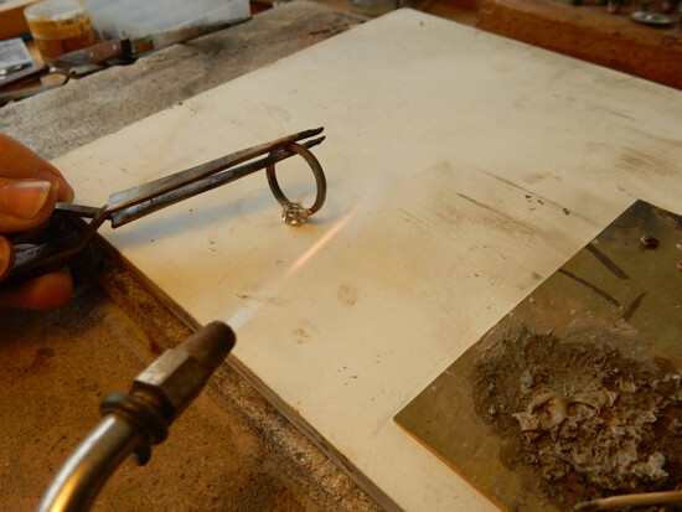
farther of point 461,84 and the metal tweezers ... point 461,84
Euclidean the metal tweezers seen at 164,195–point 50,336 ... 5.4cm
estimated depth of point 310,375 ... 20.5cm
distance between point 461,84 and point 277,348 ... 14.3cm
measured depth of point 50,336 ... 23.5cm
point 277,348 observed depth ... 21.1cm
